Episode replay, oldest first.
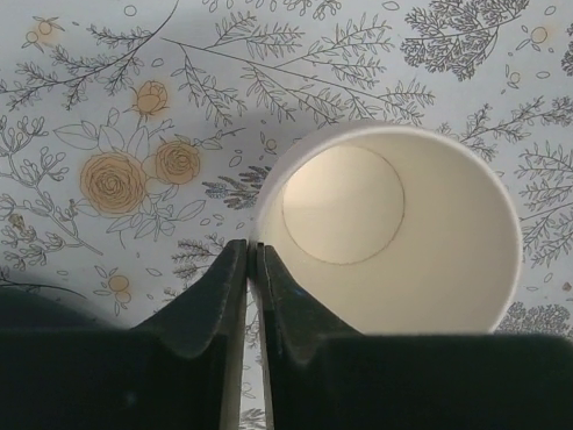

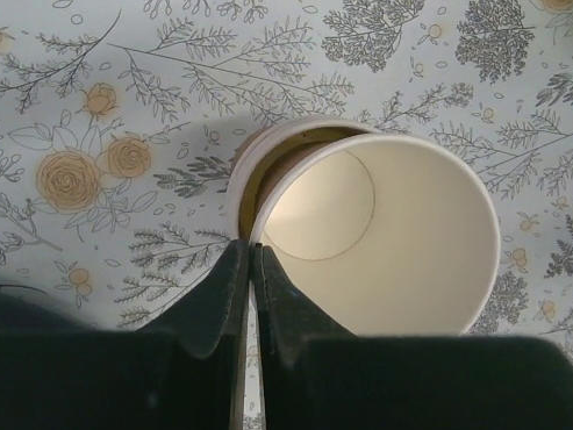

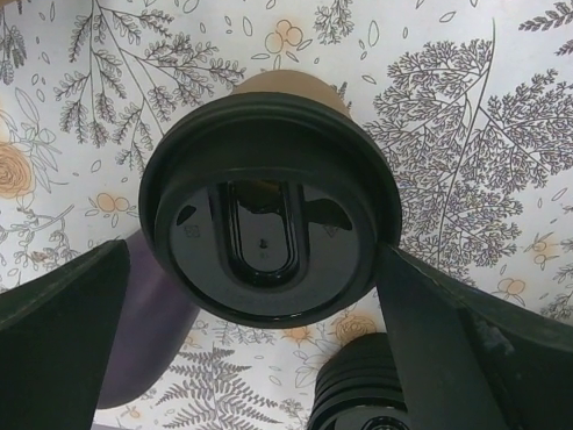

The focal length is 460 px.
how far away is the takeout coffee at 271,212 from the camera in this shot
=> 5.7 inches
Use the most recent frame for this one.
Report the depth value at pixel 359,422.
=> 10.6 inches
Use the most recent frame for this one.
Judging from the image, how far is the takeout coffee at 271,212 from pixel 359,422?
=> 7.1 inches
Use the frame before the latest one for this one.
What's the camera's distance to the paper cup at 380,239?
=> 8.7 inches
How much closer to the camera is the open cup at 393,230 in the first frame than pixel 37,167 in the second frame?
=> 2.1 inches
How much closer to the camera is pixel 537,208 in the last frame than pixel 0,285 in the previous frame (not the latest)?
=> 1.6 inches
